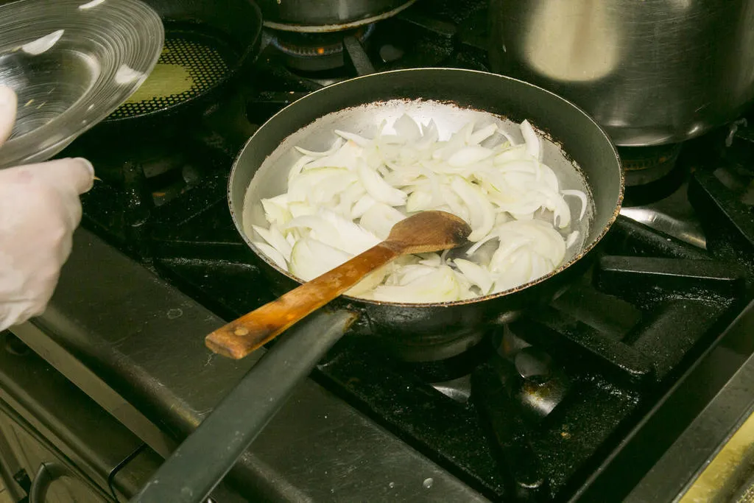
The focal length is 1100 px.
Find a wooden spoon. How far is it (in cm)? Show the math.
Position in the image: (338, 281)
Edges: (211, 349), (458, 218)
Apparent size = sqrt((458 - 211)**2 + (349 - 218)**2) = 280 px
Real size ~ 17.4 cm
Distance from the camera = focal length * real size / apparent size = 1100 * 17.4 / 280 = 68.4 cm
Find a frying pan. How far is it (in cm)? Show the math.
Position in the image: (434, 104)
Edges: (231, 171), (621, 198)
Apparent size = sqrt((621 - 231)**2 + (198 - 171)**2) = 391 px
Real size ~ 30.5 cm
Distance from the camera = focal length * real size / apparent size = 1100 * 30.5 / 391 = 85.8 cm
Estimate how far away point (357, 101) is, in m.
0.91
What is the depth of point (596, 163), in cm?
83.0
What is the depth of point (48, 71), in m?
0.89
